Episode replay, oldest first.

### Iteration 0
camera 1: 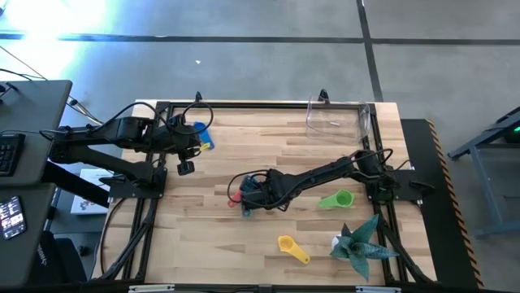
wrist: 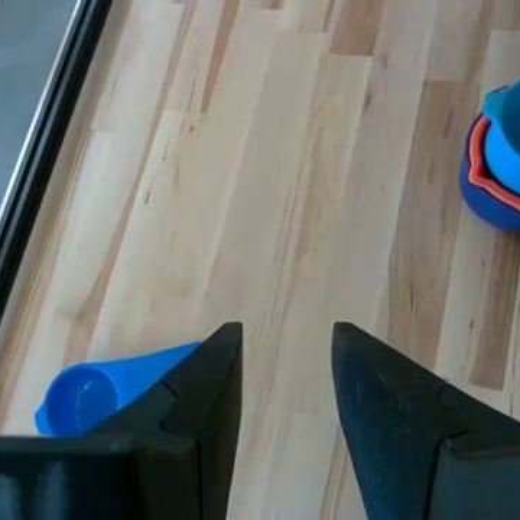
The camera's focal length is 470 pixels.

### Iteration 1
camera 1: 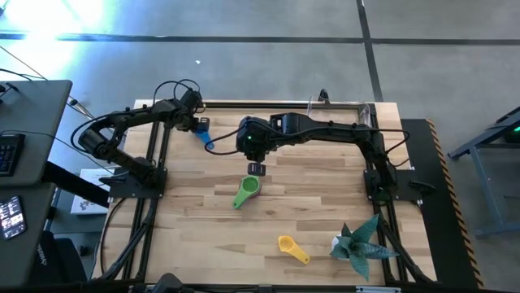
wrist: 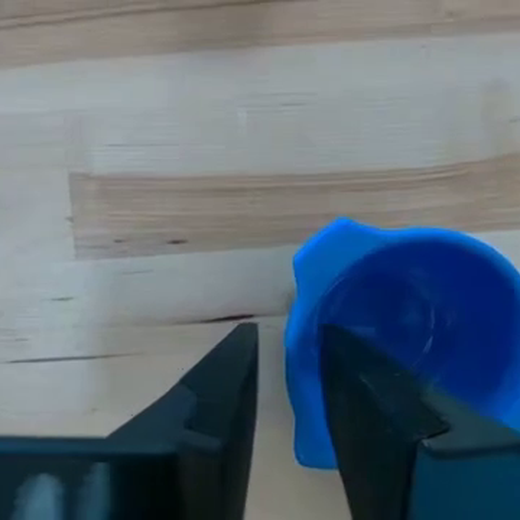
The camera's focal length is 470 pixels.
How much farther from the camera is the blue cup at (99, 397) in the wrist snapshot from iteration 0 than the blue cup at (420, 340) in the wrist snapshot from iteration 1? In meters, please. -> 0.237m

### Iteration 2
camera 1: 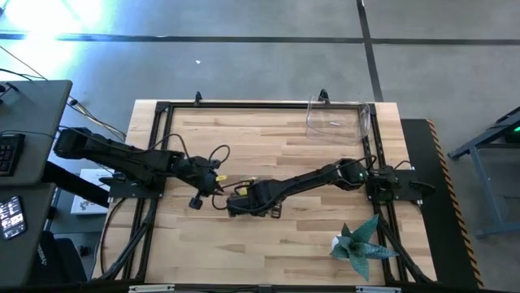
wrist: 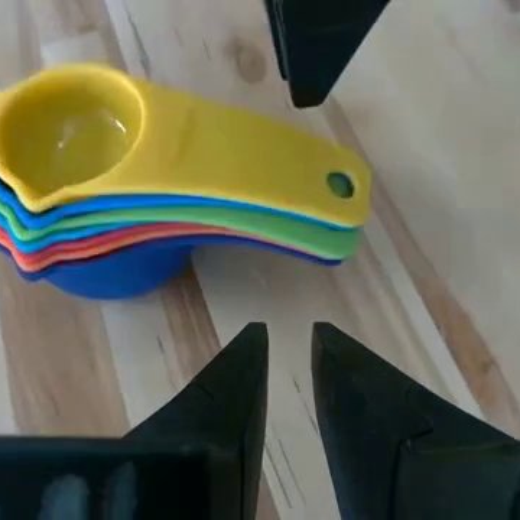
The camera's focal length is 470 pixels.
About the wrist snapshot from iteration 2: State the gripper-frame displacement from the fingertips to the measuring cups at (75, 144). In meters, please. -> left by 0.072m / up by 0.039m / forward by 0.071m
